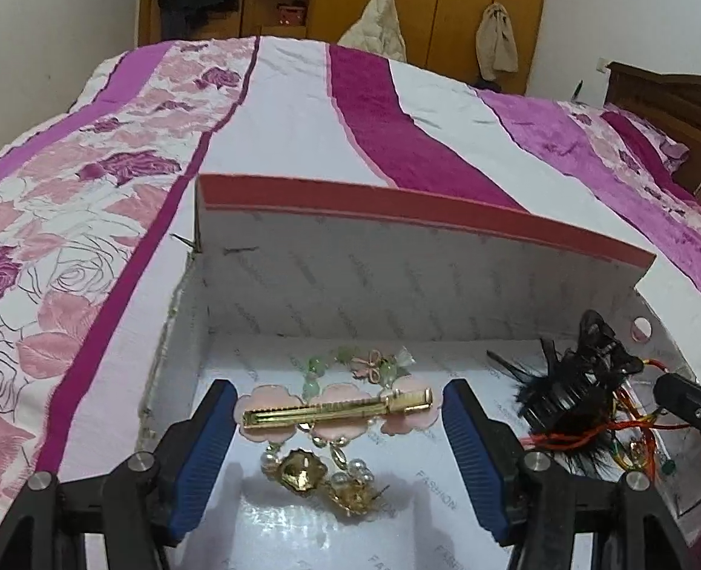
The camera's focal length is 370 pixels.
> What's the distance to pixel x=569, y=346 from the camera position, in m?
0.228 meters
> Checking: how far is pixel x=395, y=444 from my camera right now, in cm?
15.1 centimeters
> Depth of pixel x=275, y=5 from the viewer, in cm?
211.8 centimeters
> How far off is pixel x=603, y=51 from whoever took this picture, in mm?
1450 millimeters
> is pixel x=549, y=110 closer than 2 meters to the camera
yes
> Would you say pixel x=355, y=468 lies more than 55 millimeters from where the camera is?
yes
